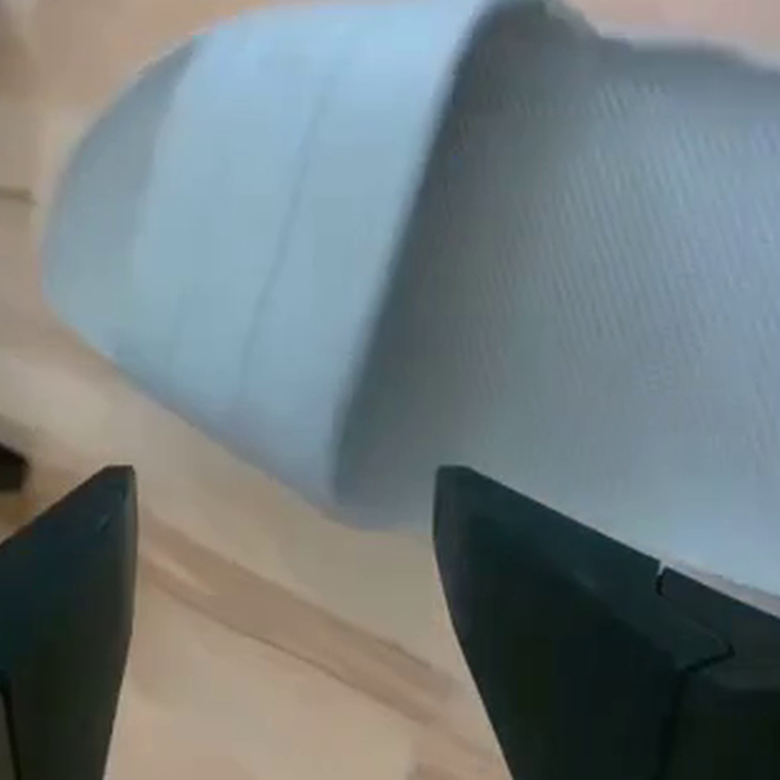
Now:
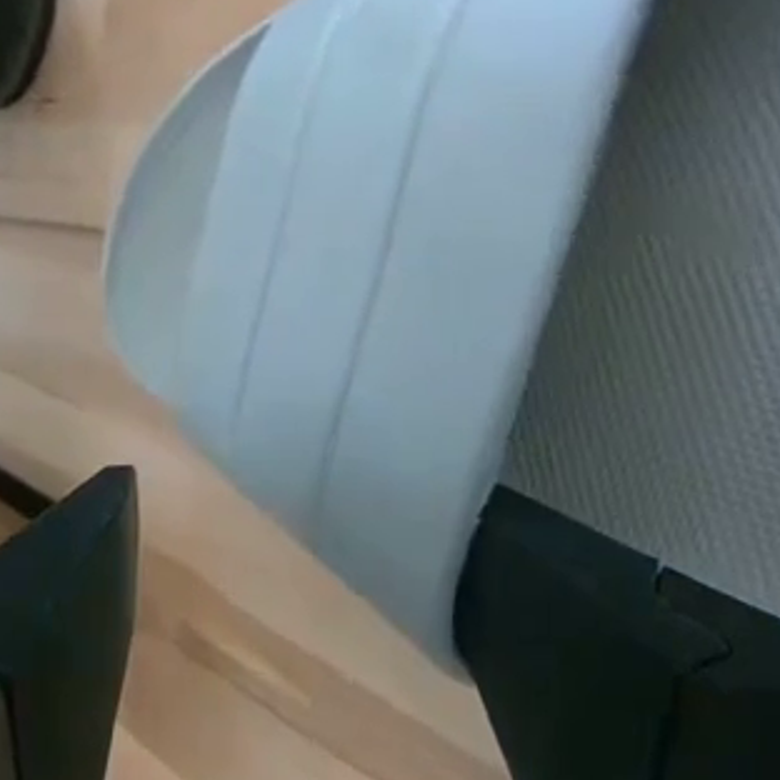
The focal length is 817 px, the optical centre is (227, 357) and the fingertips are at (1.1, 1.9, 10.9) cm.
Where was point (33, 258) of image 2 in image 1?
out of view
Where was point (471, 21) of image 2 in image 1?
[344, 68]
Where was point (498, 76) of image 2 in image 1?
[364, 116]
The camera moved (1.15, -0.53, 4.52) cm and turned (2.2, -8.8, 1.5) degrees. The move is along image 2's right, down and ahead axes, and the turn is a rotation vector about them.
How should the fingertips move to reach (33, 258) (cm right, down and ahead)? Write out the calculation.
Match in image 1: out of view, so can't triangulate
Depth by eye ≈ 27.6 cm
Right of the camera = (x − centre x) × depth / focal length = (33 − 227) × 27.6 / 817 = -6.6 cm
Down from the camera = (y − centre y) × depth / focal length = (258 − 357) × 27.6 / 817 = -3.3 cm
Offset = (right, down, depth) − fingertips = (-6.6, -3.3, 27.6) − (1.1, 1.9, 10.9) = (-7.7, -5.2, 16.7) cm
Is that point where the fingertips would close? no
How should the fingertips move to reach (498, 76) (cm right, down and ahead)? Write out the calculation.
Match in image 1: (364, 116)
Lens distortion: small
With the camera's turn undone = (364, 116) rotated by (-2.2, 8.8, -1.5) degrees = (489, 136)
Parallax in y = 136 − 76 = 60 px
Pixels from centre = 136 − 357 = -221 px
Depth = (focal length × move down − pixels from centre × move ahead) / parallax = (817 × (-0.53) − (-221) × 4.52) / 60 = (-433.01 − (-998.92)) / 60 = 565.91 / 60 = 9.4 cm
Right of the camera = (x − centre x) × depth / focal length = (498 − 227) × 9.4 / 817 = 3.1 cm
Down from the camera = (y − centre y) × depth / focal length = (76 − 357) × 9.4 / 817 = -3.2 cm
Offset = (right, down, depth) − fingertips = (3.1, -3.2, 9.4) − (1.1, 1.9, 10.9) = (2.0, -5.1, -1.5) cm
Is that point where the fingertips would close? no
